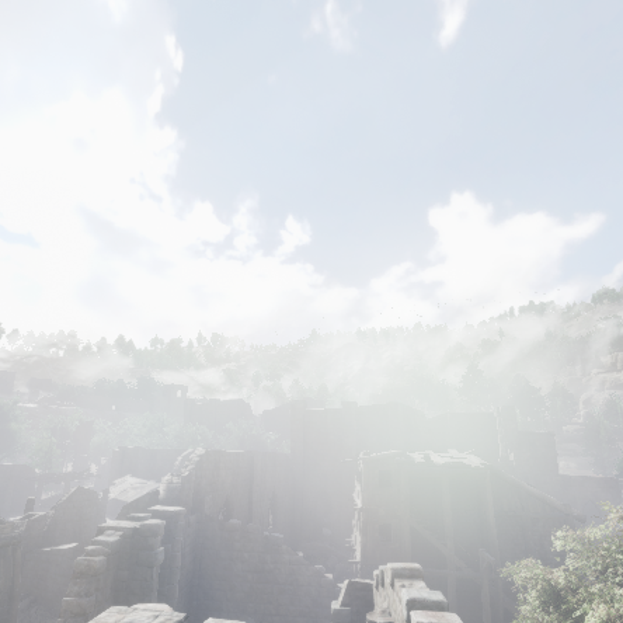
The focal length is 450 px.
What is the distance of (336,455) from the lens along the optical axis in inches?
1606

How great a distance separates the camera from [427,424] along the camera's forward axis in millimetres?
39634

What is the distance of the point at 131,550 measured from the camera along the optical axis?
15.4 m

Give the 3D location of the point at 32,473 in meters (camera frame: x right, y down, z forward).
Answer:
(-30.15, 18.07, 47.30)

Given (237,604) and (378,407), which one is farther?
(378,407)

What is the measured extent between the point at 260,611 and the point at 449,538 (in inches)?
419

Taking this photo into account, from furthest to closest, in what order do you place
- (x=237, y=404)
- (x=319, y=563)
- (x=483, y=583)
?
(x=237, y=404)
(x=319, y=563)
(x=483, y=583)

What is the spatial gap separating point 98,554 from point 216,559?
438 inches

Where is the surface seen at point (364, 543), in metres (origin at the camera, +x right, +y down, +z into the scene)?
(2.83, 12.83, 23.85)

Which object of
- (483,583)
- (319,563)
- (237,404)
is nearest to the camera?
(483,583)

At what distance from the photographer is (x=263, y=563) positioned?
76.6ft

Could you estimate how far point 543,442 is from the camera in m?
48.8

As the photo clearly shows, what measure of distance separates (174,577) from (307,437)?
77.6 feet

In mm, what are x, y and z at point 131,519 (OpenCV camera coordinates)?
(-7043, 8324, 17064)

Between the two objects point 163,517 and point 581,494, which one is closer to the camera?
point 163,517

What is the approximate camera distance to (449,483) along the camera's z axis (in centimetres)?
2664

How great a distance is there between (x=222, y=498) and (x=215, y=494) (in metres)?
1.05

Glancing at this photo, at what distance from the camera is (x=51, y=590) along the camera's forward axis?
921 inches

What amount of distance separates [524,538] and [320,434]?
1993cm

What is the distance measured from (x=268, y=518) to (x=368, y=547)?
41.4ft

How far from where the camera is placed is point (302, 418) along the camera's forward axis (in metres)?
42.3

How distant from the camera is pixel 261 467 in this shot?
33749 millimetres

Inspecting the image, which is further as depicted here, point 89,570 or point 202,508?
point 202,508
